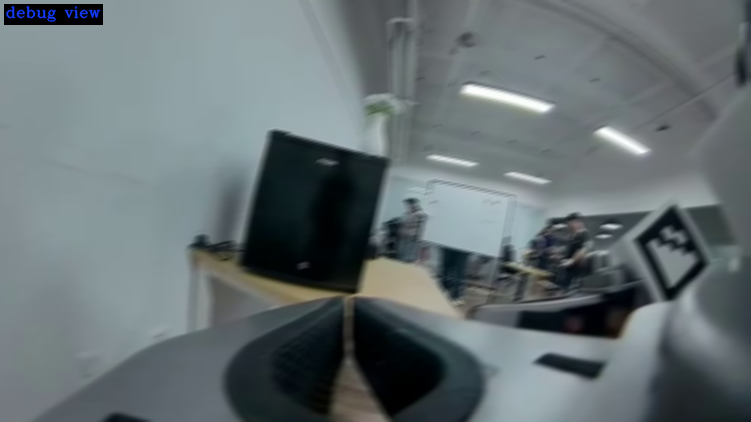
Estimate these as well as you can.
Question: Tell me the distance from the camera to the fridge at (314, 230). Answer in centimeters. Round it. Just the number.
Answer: 67

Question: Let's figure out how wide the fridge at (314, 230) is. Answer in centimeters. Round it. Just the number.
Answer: 41

